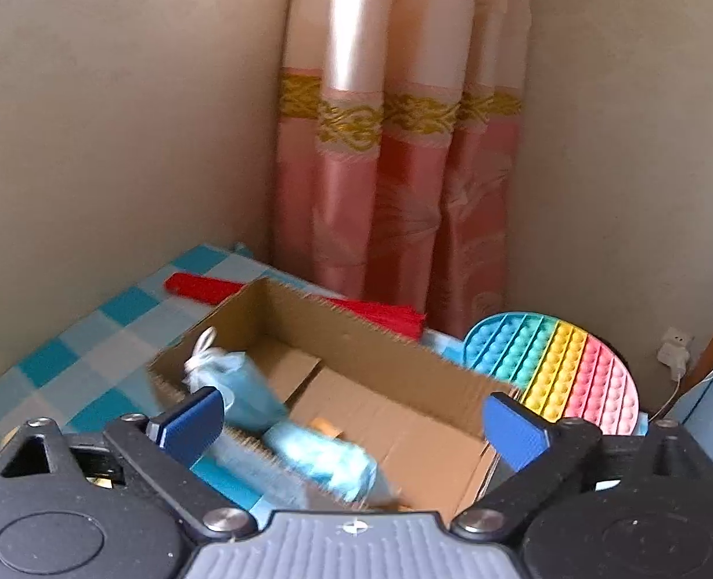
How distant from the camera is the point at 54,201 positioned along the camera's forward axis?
0.320 meters

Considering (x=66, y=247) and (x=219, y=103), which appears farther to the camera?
(x=219, y=103)

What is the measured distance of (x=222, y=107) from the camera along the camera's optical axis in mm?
478

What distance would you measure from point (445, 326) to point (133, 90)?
2.092 ft

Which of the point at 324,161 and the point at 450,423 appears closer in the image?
the point at 450,423

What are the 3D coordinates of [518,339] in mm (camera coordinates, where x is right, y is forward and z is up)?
(169, 428, -52)

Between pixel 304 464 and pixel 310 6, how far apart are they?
52.2 centimetres

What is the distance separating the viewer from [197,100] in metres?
0.439

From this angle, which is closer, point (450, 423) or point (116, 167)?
point (450, 423)

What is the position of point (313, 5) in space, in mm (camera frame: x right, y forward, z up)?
(-55, 466, 364)

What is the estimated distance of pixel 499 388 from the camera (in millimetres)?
287

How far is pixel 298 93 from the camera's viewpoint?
0.531 meters

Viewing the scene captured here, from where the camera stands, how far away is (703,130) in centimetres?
68.1

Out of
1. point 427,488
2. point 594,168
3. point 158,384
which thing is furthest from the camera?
point 594,168

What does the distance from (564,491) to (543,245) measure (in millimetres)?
1038

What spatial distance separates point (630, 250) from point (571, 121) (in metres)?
0.341

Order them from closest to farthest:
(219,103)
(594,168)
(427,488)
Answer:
(427,488) < (219,103) < (594,168)

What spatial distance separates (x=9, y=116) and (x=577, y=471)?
0.407 metres

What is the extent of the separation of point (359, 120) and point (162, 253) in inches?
10.82

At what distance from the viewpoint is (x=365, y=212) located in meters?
0.510

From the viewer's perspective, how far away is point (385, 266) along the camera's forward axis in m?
0.621

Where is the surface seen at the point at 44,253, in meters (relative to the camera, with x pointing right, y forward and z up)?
(-0.292, 0.327, 0.035)

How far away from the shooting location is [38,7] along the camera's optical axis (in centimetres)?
21.8
